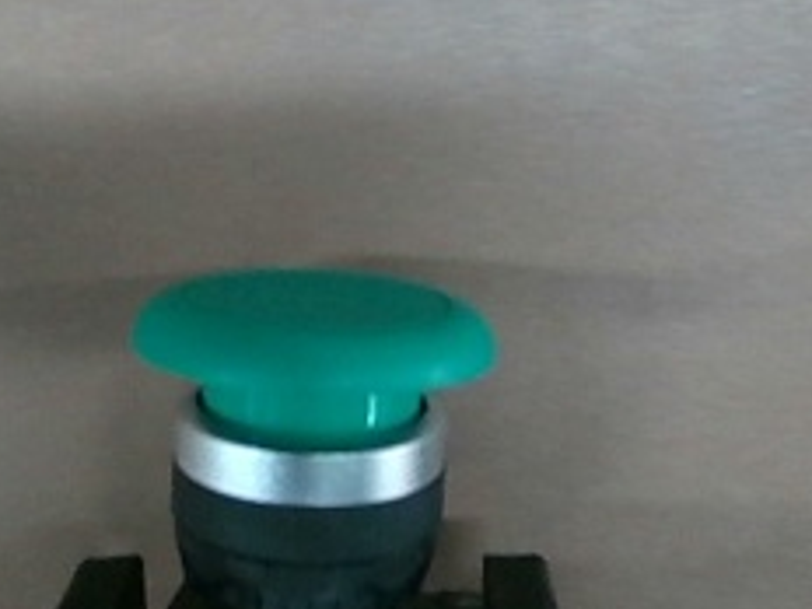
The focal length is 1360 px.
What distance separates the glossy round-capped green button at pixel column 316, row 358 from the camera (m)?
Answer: 0.135m, roughly.
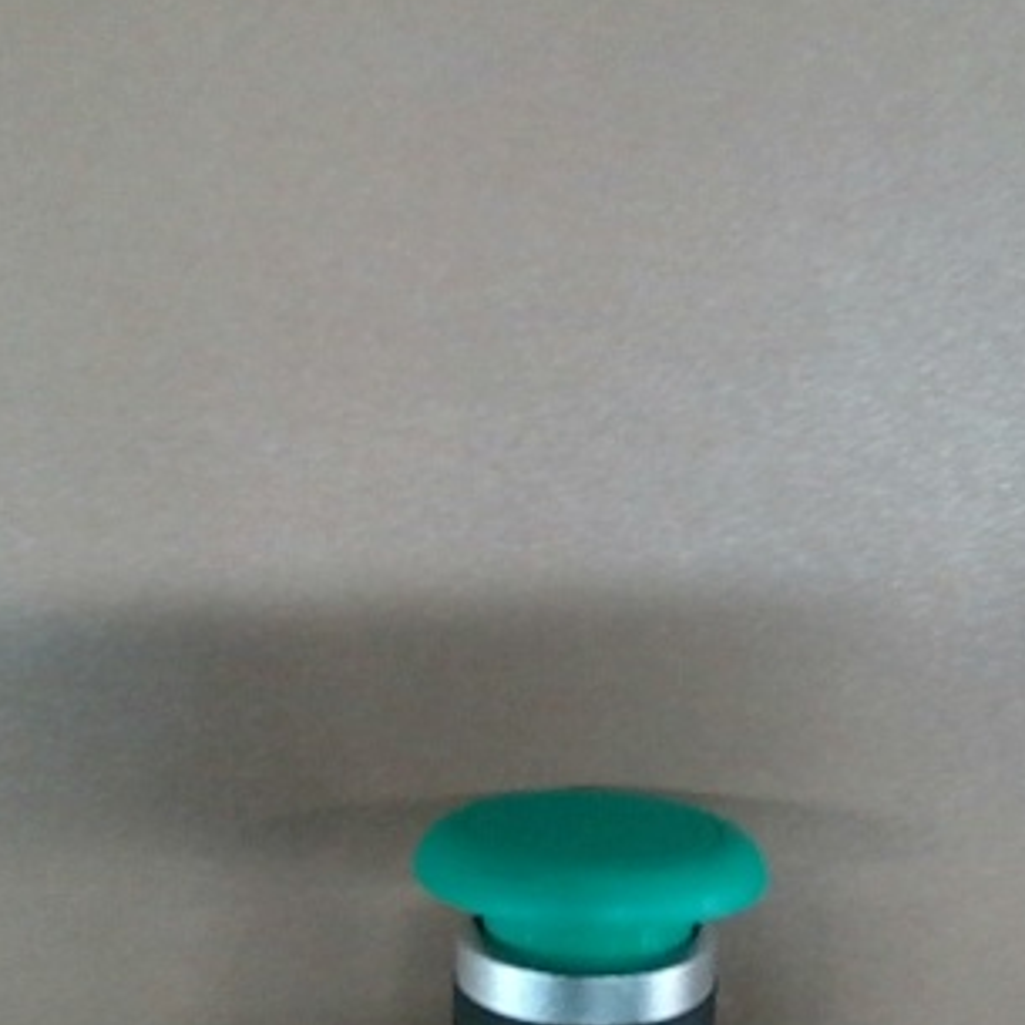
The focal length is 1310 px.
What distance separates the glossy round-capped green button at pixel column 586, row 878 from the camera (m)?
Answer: 0.134m, roughly.
